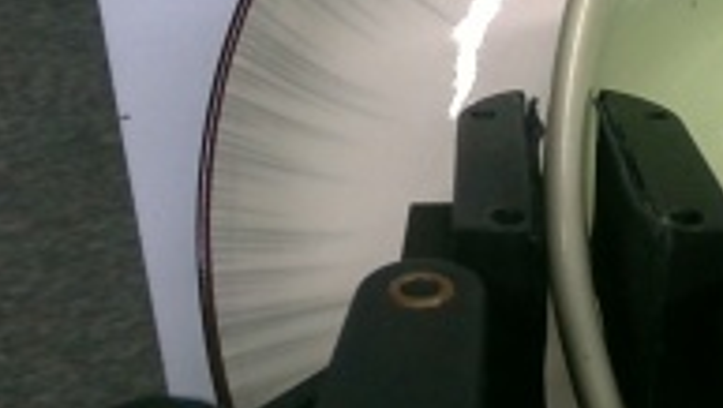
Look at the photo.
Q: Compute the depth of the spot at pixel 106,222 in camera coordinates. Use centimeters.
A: 68.9 centimeters or so.
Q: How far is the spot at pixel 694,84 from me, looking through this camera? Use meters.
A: 0.109 meters, roughly.
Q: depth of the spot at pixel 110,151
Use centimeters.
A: I'd say 69.5 centimeters.
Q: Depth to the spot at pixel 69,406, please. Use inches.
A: The depth is 26.6 inches.
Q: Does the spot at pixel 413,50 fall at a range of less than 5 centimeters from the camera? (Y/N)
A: N
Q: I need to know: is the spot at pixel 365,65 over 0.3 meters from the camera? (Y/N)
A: N
